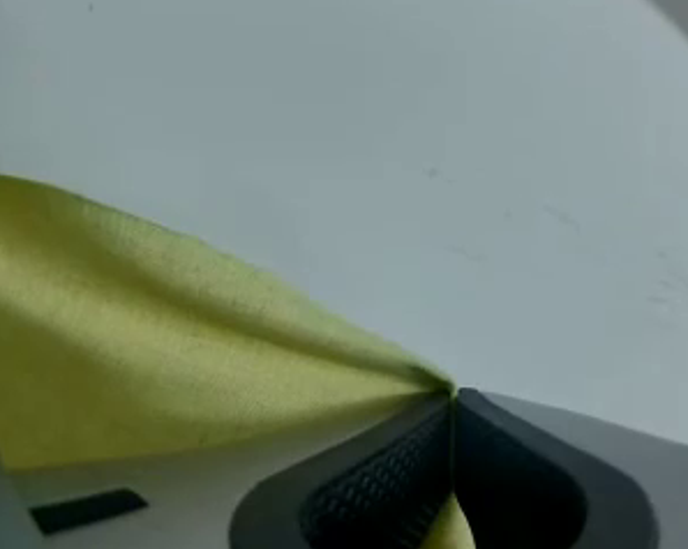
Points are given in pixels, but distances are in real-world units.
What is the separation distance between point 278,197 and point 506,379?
39.0 centimetres

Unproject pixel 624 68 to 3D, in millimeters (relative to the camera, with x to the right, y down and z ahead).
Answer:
(285, -221, 246)

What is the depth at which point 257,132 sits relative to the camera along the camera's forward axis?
1.124ft

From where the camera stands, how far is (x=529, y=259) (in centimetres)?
36.7

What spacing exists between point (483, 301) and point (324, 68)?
315 millimetres

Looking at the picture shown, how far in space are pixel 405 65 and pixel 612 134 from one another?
0.797 ft

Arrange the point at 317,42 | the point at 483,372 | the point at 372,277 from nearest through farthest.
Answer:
the point at 317,42 → the point at 372,277 → the point at 483,372

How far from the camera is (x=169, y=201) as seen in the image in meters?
0.392

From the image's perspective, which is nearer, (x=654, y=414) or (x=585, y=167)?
(x=585, y=167)

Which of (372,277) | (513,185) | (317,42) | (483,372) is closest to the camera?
(317,42)

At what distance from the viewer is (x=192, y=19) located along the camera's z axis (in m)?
0.299

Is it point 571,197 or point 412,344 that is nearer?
point 571,197

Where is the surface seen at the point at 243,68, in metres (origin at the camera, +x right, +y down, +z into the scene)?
(-0.108, -0.195, 0.315)

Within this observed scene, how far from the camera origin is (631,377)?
0.445 metres

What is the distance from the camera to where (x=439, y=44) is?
10.89 inches

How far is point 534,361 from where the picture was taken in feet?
1.442

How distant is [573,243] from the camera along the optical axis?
1.145ft

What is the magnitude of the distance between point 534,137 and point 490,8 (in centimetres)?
14.0

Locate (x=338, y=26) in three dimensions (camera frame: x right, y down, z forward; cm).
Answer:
(-1.9, -22.8, 28.4)

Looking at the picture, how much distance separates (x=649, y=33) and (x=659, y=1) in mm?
43

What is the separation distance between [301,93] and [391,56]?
94mm

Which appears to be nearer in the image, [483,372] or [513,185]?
[513,185]

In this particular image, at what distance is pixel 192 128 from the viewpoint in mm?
350
